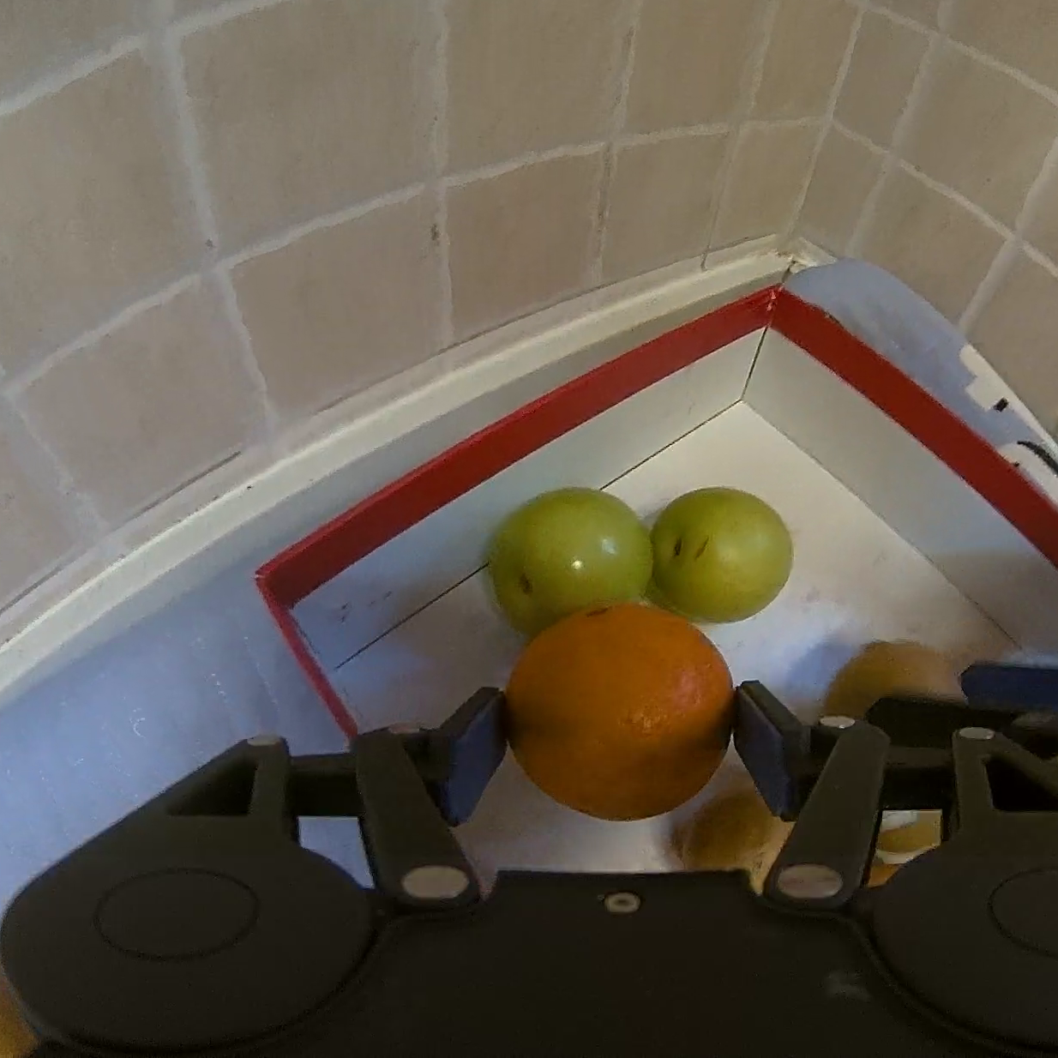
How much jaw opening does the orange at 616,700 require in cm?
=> 5.0cm
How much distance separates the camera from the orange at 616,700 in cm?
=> 12.7cm
